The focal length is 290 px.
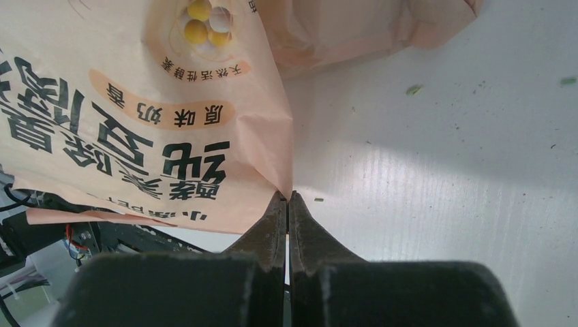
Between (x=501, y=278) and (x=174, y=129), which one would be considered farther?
(x=501, y=278)

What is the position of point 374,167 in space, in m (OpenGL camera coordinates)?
(0.050, -0.003, -0.178)

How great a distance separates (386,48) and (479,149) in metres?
0.070

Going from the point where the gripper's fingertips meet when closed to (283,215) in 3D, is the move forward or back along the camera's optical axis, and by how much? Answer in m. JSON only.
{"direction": "back", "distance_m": 0.039}

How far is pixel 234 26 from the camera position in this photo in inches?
4.70

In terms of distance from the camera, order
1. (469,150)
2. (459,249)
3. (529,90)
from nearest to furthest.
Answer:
(529,90) → (469,150) → (459,249)

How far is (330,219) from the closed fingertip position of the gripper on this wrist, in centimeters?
7.1

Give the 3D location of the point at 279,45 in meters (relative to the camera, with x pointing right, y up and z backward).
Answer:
(-0.006, 0.064, -0.159)

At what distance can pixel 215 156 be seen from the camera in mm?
141

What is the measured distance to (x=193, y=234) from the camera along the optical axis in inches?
12.03

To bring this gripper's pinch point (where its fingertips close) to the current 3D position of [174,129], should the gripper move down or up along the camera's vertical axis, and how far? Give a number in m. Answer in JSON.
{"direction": "up", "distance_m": 0.032}

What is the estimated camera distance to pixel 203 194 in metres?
0.150

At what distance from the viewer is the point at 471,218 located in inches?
6.29

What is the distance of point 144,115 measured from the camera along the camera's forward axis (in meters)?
0.129

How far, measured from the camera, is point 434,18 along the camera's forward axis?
137mm

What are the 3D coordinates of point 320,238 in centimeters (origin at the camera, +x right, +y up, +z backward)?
(0.9, -2.3, -8.9)

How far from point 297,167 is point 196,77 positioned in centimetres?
10.3

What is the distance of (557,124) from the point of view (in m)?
0.128

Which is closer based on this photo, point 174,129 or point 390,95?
point 174,129

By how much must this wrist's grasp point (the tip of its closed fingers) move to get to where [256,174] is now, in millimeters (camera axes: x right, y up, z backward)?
(-15, 11, 5)

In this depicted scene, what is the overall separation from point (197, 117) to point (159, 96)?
17 mm

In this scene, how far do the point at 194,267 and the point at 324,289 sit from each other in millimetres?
15

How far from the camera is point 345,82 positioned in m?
0.169

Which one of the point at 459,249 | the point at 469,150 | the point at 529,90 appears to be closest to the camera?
the point at 529,90

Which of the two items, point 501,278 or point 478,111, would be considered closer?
point 478,111

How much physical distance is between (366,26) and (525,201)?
0.119 m

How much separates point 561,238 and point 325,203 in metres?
0.126
